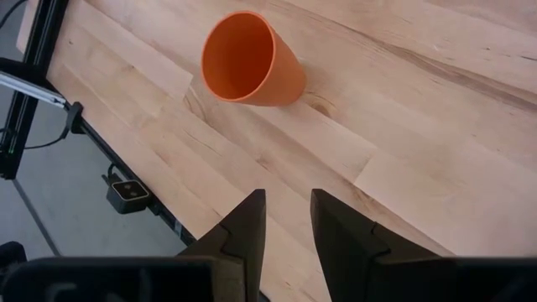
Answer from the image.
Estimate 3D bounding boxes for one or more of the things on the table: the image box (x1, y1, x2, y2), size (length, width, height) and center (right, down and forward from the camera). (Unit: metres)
- orange plastic cup: [201, 11, 305, 106], [0.076, 0.076, 0.103], [-0.005, -0.082, 0.283] m

